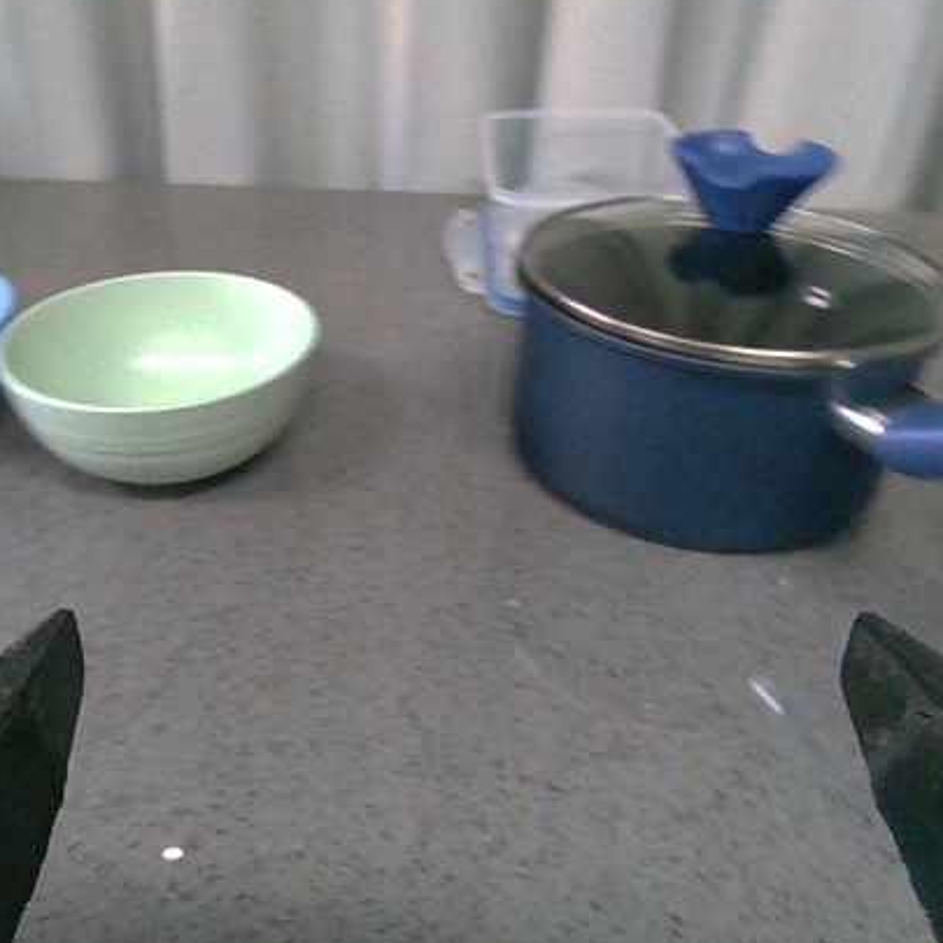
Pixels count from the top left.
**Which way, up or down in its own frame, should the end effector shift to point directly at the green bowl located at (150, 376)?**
Down

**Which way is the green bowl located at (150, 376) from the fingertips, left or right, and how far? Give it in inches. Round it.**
Left: 5 inches

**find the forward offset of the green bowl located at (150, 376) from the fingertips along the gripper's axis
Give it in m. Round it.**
Approx. 0.33 metres

